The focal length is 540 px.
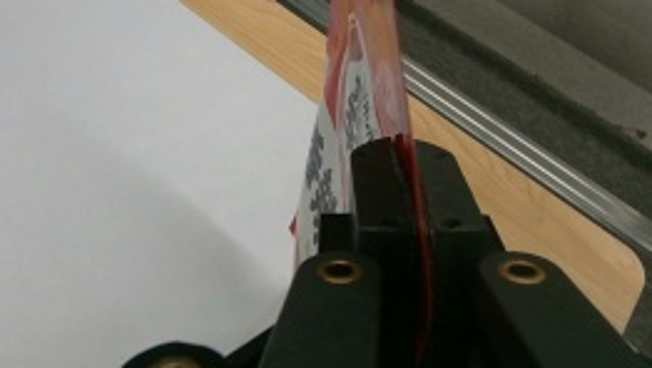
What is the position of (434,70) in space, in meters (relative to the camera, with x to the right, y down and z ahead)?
(0.276, -0.289, 1.349)

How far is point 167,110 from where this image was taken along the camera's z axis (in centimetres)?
42.8

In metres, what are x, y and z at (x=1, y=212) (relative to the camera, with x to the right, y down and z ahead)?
(-0.213, 0.018, 0.366)

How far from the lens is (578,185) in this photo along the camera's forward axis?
1197mm

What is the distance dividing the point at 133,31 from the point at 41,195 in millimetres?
170

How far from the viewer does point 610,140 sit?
130.1 cm

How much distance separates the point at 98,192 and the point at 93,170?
0.020m

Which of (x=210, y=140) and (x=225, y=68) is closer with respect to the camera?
(x=210, y=140)

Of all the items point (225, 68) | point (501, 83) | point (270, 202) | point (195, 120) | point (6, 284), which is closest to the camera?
point (6, 284)

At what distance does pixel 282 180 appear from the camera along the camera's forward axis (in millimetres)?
409

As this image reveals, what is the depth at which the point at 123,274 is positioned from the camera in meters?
0.355

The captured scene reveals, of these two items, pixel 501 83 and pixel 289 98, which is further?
pixel 501 83

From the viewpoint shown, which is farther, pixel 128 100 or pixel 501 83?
pixel 501 83

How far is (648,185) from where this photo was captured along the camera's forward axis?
124.1cm

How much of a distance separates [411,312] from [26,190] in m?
0.365

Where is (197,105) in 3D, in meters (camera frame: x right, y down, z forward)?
(-0.102, -0.063, 0.435)

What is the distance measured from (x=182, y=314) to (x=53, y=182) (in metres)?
0.134

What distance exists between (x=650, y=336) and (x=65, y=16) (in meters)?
1.153

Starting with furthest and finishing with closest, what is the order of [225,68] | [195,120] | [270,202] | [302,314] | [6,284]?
[225,68], [195,120], [270,202], [6,284], [302,314]

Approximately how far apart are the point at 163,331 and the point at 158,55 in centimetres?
23.4

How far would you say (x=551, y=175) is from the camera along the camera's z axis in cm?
120.0

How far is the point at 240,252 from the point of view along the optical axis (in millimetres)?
374

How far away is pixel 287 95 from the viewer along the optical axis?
453mm
